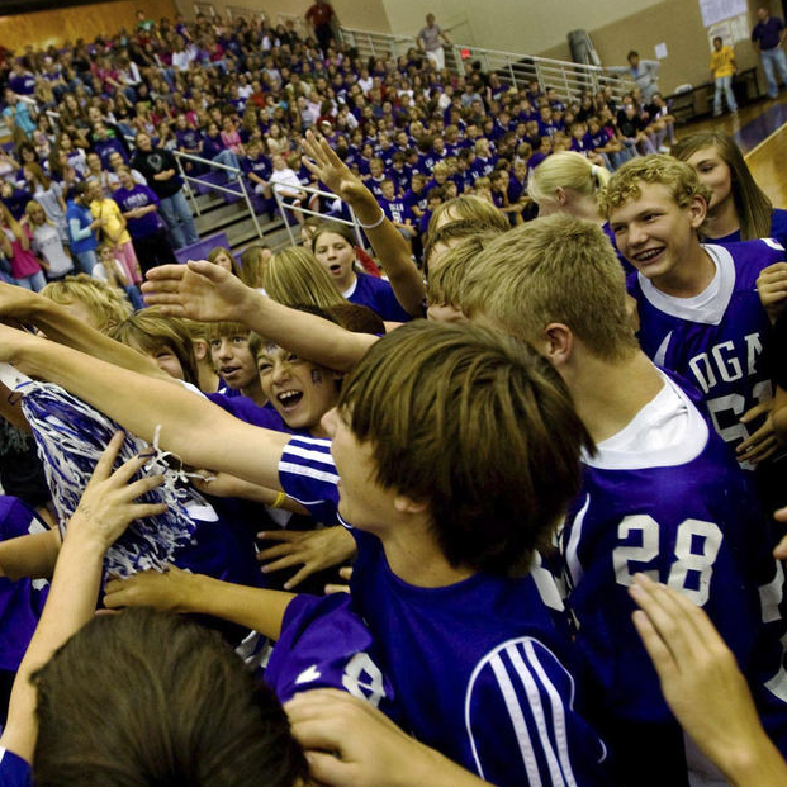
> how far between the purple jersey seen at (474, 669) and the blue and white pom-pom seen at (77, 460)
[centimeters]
57.8 centimeters
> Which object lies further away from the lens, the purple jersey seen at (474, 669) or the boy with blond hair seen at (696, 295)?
the boy with blond hair
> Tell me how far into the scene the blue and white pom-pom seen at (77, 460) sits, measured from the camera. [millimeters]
1177 millimeters
